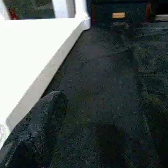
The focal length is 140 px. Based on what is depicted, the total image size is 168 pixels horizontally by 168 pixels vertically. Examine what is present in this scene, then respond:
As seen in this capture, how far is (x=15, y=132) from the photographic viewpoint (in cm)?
6.2

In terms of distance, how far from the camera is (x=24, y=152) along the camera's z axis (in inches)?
2.28

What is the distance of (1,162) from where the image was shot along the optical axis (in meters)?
0.051

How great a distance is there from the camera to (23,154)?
57 millimetres

